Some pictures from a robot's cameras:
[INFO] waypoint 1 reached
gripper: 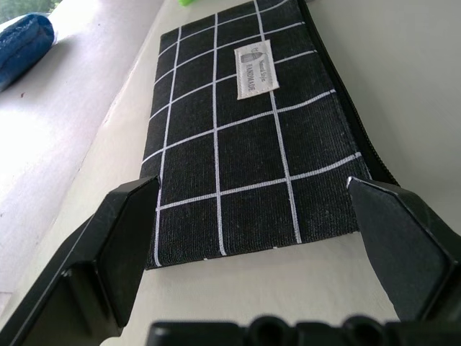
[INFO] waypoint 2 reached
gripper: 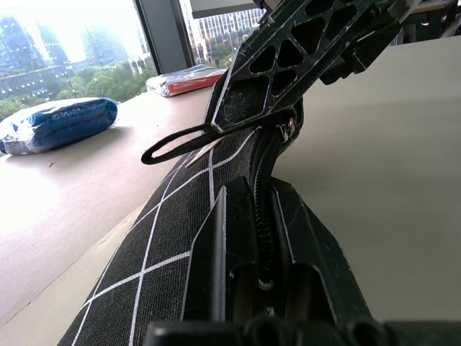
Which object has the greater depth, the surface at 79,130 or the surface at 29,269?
The surface at 79,130
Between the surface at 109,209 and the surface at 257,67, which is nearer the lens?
The surface at 257,67
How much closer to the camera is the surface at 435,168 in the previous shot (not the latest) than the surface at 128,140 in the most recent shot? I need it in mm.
281 mm
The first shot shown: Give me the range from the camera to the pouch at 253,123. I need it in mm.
Approximately 157 mm
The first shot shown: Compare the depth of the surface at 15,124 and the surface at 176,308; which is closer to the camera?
The surface at 176,308
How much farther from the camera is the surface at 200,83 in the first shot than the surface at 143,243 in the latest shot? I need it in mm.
71 mm
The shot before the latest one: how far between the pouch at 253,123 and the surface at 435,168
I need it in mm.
Approximately 88 mm
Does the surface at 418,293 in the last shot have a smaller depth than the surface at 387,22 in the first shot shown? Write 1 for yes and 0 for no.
1
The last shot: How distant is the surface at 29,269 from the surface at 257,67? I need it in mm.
Approximately 202 mm
